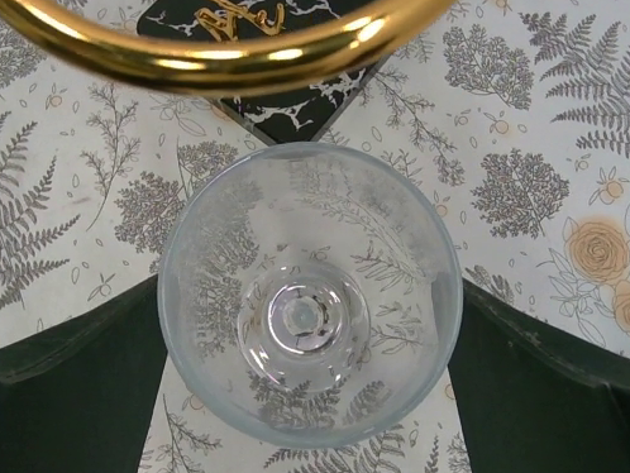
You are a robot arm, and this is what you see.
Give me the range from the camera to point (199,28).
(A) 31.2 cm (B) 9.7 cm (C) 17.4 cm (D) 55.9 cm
A
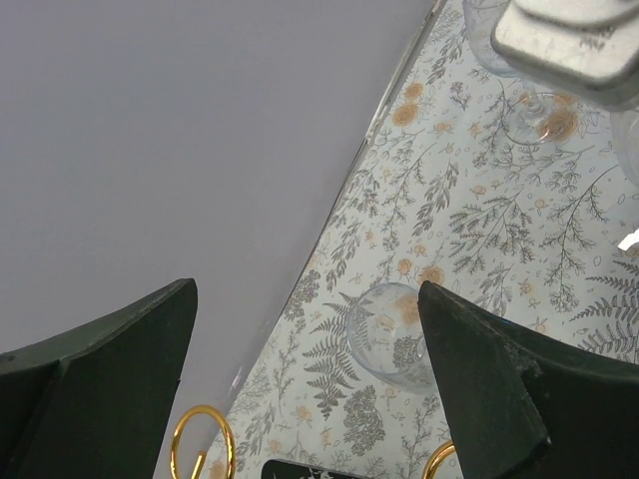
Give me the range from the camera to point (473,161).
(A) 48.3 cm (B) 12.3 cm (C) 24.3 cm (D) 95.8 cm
A
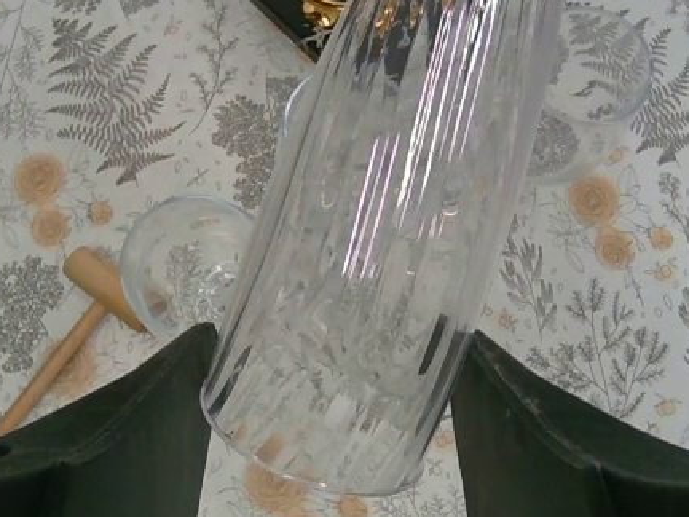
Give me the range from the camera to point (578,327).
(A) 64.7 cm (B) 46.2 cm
B
